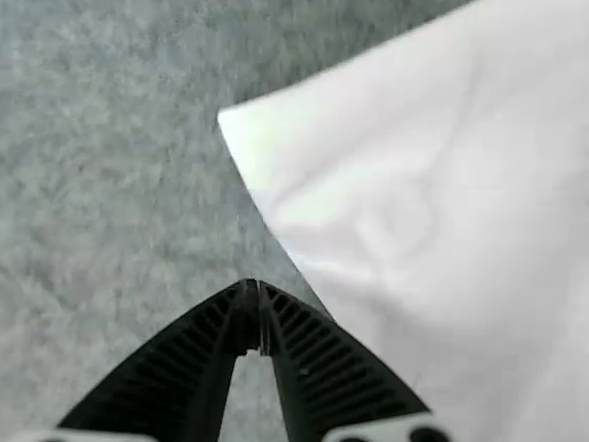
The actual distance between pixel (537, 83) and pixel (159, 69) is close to 0.110 m.
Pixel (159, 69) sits 0.134 m from the camera.
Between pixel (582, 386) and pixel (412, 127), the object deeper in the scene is pixel (582, 386).
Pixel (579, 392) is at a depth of 0.174 m.
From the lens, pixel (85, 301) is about 0.156 m away.
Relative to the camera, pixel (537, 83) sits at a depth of 0.139 m.
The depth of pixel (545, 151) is 0.145 m.
